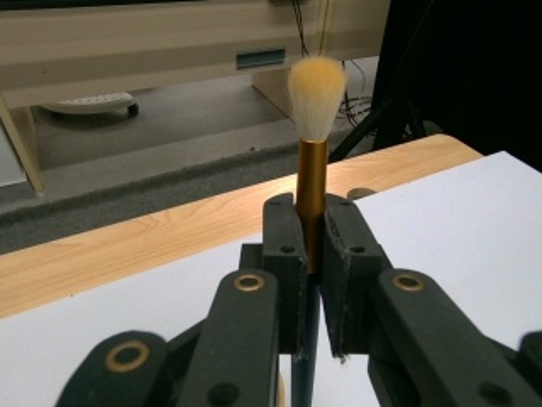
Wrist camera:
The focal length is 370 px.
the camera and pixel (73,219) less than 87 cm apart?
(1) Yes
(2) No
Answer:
(2)
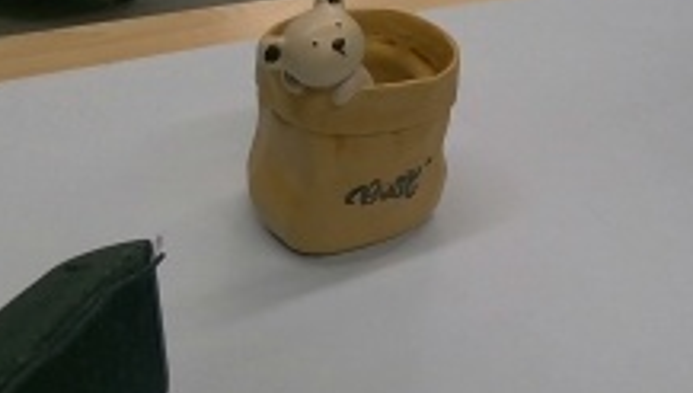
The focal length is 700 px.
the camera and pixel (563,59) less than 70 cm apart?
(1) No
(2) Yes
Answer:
(2)
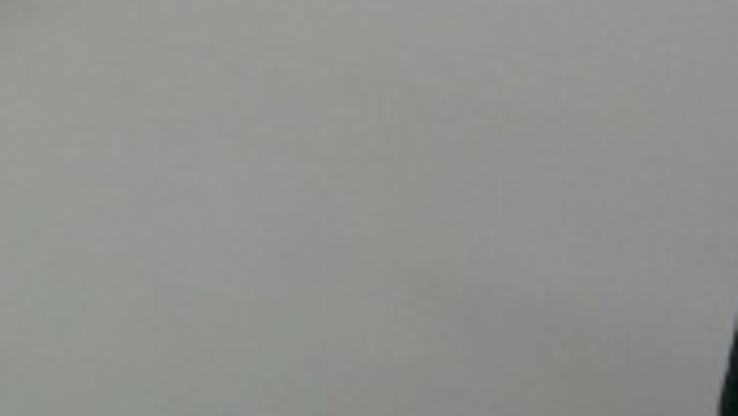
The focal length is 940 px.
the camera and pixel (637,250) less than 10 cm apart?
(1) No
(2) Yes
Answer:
(1)
